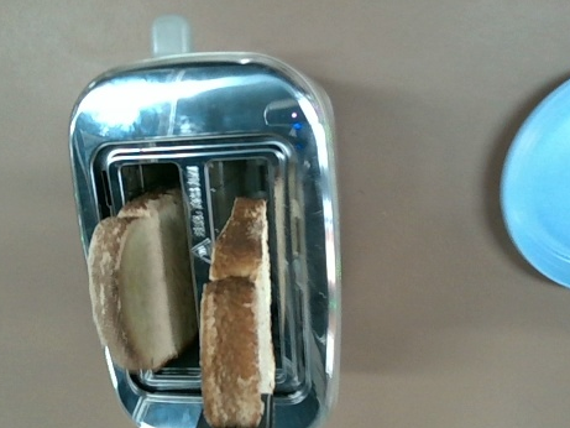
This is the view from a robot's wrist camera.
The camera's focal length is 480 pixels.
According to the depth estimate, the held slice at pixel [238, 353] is 0.133 m from the camera.
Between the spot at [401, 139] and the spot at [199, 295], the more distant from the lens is the spot at [401, 139].
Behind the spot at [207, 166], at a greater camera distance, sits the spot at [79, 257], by 0.221 m.
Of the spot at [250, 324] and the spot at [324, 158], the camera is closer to the spot at [250, 324].
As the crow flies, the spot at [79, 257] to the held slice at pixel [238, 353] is 0.409 m.
